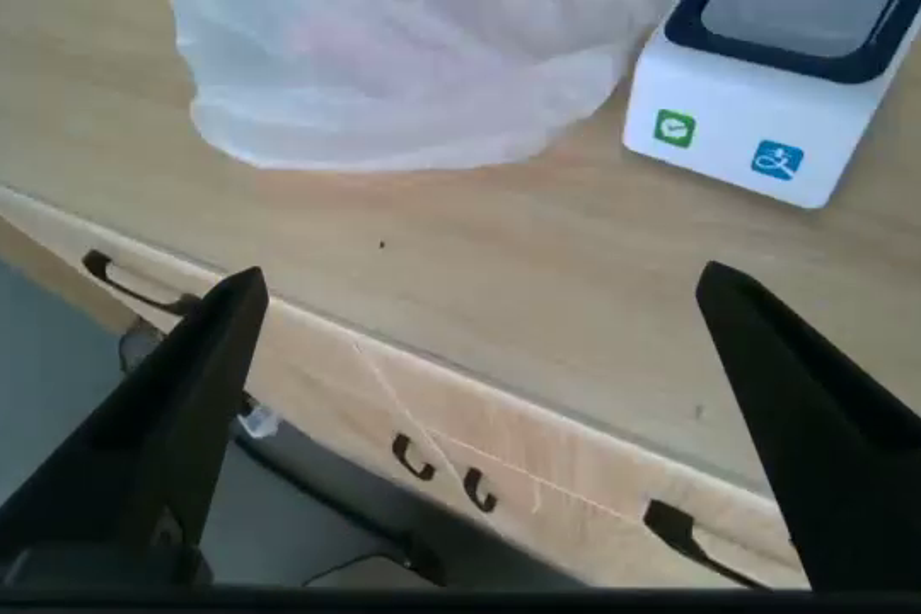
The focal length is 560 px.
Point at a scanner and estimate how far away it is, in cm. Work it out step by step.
Location: (771, 86)
Edges: (655, 33), (877, 107)
Size in pixels = √((877 - 655)² + (107 - 33)²) = 234 px
True size ≈ 9.1 cm
Distance = focal length · true size / size in pixels = 560 · 9.1 / 234 = 21.8 cm
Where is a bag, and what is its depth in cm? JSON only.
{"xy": [396, 86], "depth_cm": 25.9}
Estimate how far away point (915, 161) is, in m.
0.259
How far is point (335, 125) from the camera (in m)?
0.282
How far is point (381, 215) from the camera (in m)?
0.302
